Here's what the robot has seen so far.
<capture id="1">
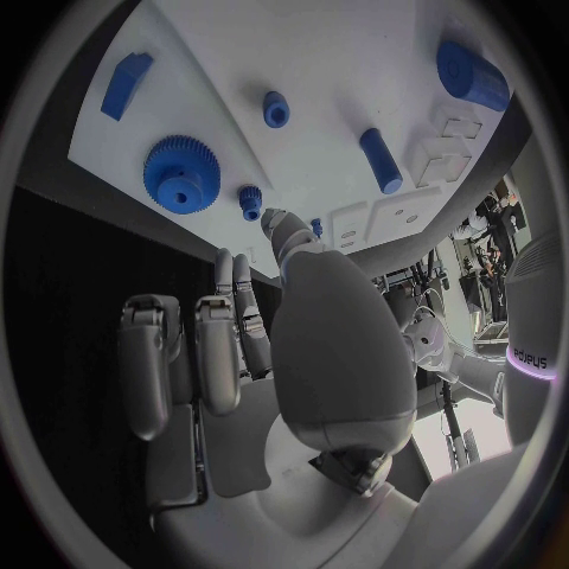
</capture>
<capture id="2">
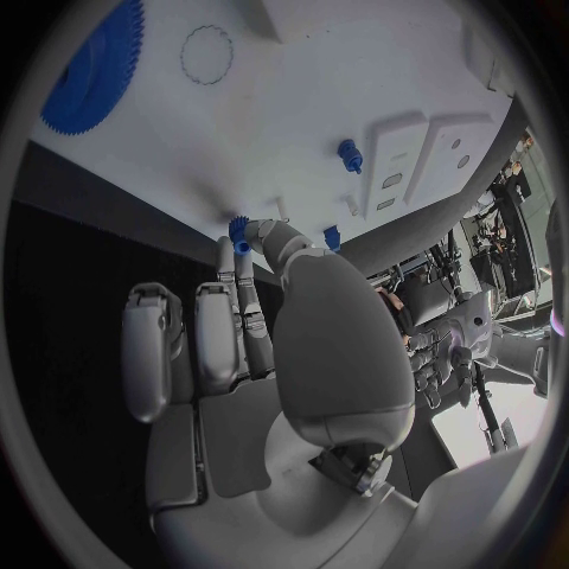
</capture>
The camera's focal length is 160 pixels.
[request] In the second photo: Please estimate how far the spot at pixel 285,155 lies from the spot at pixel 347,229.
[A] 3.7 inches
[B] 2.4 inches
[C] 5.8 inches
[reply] [C]
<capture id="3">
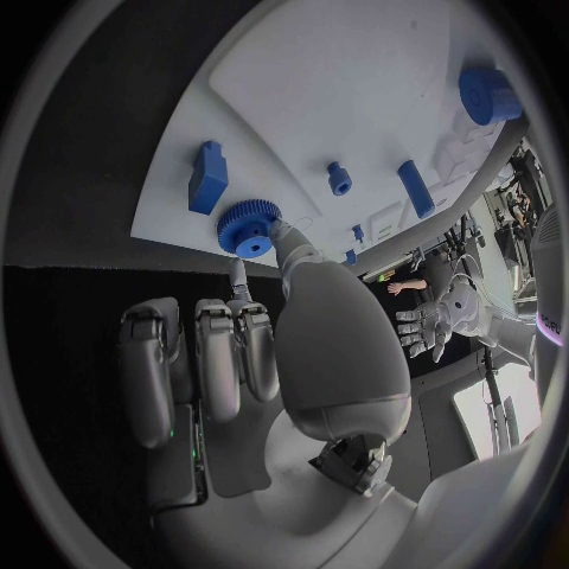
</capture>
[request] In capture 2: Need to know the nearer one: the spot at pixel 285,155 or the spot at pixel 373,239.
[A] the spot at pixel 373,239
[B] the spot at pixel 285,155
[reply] [B]
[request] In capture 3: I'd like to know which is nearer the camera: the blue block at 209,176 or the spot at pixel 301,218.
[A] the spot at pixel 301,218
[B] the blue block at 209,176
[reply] [B]
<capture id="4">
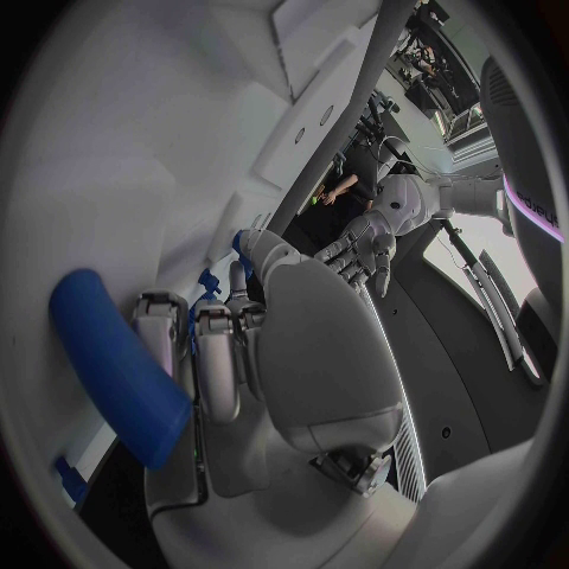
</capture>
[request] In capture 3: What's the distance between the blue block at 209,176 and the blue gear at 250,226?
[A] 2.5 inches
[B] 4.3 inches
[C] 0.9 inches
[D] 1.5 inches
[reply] [A]
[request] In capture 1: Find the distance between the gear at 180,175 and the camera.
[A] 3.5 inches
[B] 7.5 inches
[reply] [A]
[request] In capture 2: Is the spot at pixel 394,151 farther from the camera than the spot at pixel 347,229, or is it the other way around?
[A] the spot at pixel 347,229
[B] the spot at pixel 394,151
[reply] [A]
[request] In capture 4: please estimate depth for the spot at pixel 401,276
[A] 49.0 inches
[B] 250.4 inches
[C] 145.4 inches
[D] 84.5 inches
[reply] [D]
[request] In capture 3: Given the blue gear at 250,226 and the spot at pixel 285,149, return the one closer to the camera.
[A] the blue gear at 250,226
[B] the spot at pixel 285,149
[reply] [B]
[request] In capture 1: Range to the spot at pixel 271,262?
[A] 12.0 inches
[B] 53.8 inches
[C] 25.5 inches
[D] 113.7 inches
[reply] [A]
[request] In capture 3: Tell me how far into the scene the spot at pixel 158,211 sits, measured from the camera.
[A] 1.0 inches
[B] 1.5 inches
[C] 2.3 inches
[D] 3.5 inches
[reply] [D]
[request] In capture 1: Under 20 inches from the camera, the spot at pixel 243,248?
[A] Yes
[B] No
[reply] [A]
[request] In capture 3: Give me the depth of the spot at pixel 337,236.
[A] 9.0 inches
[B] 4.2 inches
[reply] [A]
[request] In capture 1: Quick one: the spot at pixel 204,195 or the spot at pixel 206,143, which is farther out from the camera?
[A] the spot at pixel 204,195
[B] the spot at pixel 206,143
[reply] [A]
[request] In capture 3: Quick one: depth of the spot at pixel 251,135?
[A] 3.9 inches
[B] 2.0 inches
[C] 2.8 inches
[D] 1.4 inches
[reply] [C]
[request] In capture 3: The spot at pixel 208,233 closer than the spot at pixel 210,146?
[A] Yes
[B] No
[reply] [B]
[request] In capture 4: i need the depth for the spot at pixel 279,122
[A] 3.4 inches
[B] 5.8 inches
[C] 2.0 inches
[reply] [A]
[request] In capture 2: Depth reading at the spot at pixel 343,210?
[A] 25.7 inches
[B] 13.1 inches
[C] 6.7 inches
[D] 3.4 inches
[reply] [C]
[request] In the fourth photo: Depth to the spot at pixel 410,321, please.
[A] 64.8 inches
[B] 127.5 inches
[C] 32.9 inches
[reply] [A]
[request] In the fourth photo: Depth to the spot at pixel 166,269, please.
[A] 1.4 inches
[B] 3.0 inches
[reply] [B]
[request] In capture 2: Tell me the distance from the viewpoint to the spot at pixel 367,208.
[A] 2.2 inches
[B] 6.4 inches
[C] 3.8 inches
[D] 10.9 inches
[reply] [B]
